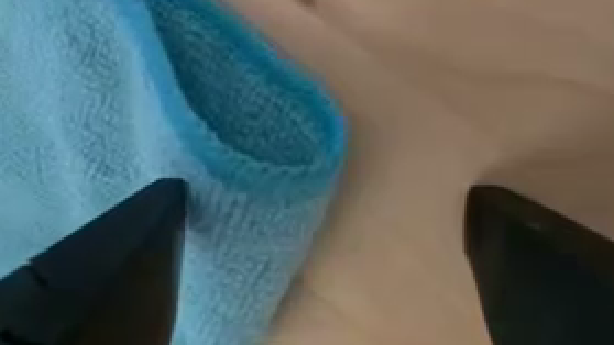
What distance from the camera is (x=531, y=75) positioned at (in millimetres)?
86

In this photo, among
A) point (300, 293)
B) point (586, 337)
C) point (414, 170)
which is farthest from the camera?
point (300, 293)

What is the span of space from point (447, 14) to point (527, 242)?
0.029 m

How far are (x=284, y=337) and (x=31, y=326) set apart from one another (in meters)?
0.070

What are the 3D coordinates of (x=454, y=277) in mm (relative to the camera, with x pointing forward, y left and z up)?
(104, -21, -15)

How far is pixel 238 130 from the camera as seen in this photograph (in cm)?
10.9

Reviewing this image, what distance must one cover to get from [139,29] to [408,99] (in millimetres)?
44

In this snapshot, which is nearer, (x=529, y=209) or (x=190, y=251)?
(x=529, y=209)

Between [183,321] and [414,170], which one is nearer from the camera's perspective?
[414,170]

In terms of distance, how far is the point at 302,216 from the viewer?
0.109m

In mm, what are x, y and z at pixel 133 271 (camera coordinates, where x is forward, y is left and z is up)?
(77, 19, -11)

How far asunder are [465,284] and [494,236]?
11mm

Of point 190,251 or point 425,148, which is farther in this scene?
point 190,251

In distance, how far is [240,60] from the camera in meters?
0.104

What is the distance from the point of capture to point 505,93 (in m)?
0.088

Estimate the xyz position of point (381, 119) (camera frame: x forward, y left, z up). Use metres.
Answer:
(0.098, -0.010, 0.007)

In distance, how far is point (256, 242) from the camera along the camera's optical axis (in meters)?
0.114

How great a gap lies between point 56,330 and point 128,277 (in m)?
0.015

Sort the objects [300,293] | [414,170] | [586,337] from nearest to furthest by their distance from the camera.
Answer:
[586,337] → [414,170] → [300,293]

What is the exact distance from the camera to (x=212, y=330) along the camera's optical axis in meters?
0.128

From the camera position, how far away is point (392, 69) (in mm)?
94

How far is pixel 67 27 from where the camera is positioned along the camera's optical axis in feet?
0.381
